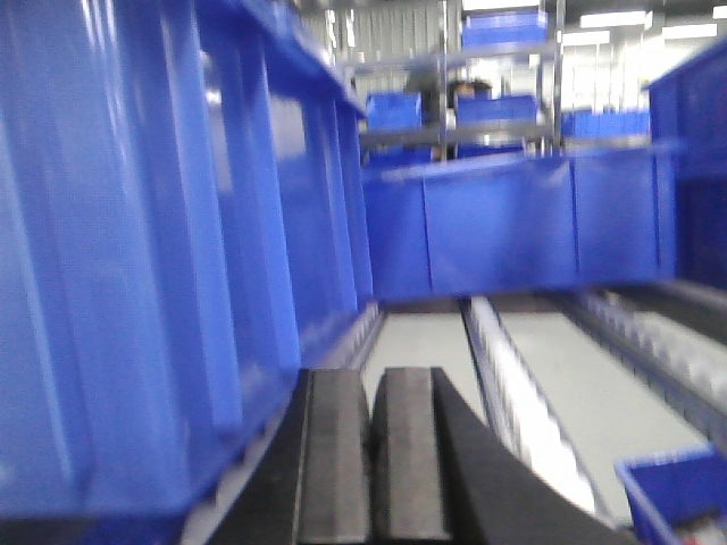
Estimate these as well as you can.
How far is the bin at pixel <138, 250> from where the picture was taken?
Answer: Around 0.188 meters.
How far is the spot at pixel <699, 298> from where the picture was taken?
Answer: Around 0.643 meters.
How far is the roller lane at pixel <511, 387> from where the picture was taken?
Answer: Around 0.413 meters.
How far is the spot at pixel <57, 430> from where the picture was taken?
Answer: Around 0.190 meters.
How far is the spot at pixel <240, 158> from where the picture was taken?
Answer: Around 0.264 meters.
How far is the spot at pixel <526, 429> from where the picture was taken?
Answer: Around 0.337 meters.
